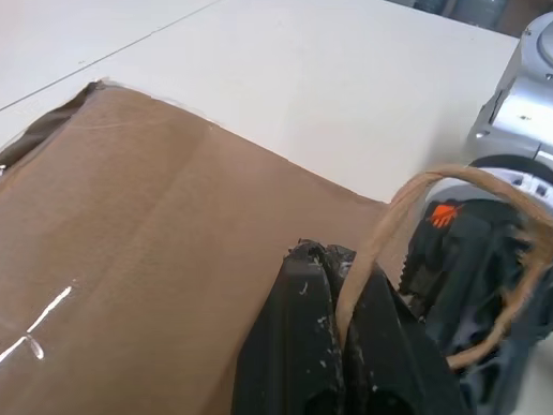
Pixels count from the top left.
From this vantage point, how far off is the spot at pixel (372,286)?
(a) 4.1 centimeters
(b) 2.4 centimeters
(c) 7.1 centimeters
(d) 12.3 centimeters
c

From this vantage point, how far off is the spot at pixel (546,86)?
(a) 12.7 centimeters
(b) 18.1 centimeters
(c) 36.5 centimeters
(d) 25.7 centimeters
b

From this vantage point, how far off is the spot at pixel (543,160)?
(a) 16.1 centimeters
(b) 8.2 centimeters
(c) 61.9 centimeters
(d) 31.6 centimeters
a

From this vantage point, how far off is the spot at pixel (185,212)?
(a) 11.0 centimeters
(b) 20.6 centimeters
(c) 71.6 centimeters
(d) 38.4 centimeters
b

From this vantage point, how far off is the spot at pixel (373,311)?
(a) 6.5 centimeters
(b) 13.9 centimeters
a

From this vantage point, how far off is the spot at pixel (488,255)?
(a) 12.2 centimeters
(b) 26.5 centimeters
a

